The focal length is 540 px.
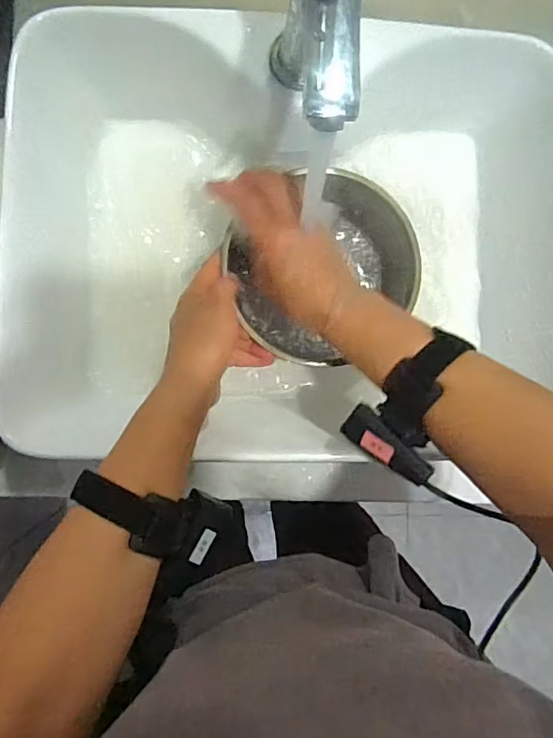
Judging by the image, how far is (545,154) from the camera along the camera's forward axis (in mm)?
476

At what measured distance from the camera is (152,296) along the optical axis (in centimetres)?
52.3

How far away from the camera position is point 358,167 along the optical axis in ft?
1.781

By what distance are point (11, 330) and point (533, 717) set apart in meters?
0.411

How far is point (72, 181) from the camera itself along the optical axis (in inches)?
19.09

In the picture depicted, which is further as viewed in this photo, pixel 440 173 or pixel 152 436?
pixel 440 173

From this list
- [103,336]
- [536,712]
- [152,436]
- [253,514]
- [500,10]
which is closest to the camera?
[536,712]

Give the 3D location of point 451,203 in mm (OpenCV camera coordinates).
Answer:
(179, -172, 546)

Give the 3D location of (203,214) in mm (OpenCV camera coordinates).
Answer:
(-74, -156, 526)

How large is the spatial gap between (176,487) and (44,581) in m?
0.098

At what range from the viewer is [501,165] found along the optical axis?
51.3 cm

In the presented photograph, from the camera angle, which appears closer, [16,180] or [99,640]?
[99,640]

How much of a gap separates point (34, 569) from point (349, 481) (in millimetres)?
344

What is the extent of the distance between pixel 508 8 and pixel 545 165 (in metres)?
0.264

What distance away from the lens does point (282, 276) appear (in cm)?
40.4

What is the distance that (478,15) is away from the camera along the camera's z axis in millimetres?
602

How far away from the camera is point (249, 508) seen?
1.170 metres

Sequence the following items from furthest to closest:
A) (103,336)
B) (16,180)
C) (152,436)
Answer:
1. (103,336)
2. (16,180)
3. (152,436)

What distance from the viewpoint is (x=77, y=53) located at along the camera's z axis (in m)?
0.430

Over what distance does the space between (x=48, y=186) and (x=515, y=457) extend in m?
0.426

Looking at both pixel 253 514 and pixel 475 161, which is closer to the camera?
pixel 475 161

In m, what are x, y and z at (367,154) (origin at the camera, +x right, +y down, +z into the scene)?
(0.094, -0.223, 0.543)

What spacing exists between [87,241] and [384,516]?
40.84 inches
